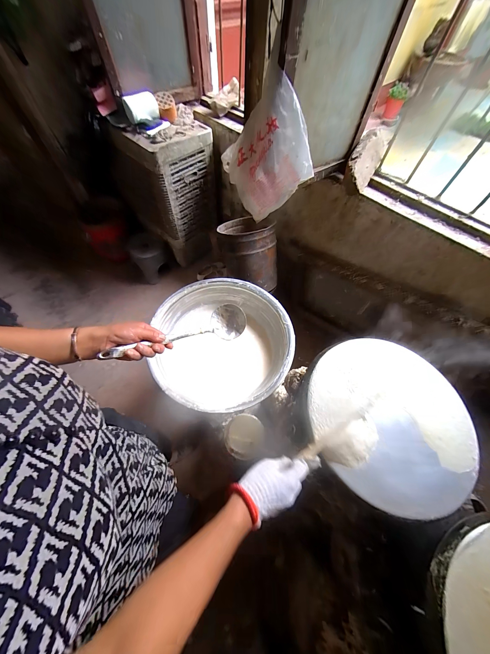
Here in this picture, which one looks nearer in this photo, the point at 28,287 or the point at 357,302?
the point at 357,302

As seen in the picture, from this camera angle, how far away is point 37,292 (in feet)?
6.11

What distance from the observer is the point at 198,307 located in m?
1.02

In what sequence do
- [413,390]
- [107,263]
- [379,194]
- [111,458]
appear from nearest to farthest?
[111,458] < [413,390] < [379,194] < [107,263]

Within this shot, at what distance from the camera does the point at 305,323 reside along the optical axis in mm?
1634

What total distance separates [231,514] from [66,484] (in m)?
0.24

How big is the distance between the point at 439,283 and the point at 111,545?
4.221ft

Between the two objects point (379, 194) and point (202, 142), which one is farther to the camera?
point (202, 142)

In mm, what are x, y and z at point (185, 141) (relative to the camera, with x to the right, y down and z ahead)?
(-346, -1096, 1326)

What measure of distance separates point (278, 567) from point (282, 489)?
100.7 centimetres

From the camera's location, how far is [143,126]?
1309 millimetres

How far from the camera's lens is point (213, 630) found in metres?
0.99

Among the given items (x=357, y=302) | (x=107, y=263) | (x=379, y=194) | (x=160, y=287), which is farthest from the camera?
(x=107, y=263)

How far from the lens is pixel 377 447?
47.6 centimetres

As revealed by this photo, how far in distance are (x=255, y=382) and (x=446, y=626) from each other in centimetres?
63.6

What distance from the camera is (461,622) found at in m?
0.39

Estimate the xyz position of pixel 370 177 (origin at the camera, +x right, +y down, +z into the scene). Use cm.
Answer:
(55.5, -66.2, 98.3)

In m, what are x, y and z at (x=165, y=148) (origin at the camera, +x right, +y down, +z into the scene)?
(-0.430, -0.968, 1.220)

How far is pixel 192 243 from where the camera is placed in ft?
5.71

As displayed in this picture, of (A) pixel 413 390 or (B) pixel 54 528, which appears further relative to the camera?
(A) pixel 413 390

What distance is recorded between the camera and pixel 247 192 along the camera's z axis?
804 mm

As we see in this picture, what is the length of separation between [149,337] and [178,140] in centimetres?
139.7

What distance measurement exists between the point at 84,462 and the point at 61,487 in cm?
3.4
